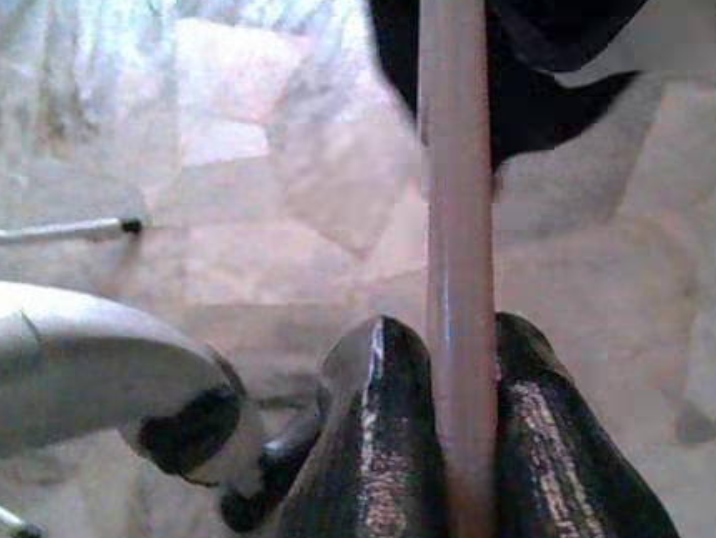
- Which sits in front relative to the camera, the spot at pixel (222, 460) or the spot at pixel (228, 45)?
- the spot at pixel (222, 460)
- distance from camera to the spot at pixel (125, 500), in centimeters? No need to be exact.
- ~86 cm
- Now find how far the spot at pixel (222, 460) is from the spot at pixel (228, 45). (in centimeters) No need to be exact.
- ~88 cm
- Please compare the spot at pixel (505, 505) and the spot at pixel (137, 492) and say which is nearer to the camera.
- the spot at pixel (505, 505)
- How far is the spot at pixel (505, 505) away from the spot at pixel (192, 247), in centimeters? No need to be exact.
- ~99 cm
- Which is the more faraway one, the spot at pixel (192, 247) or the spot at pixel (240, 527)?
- the spot at pixel (192, 247)
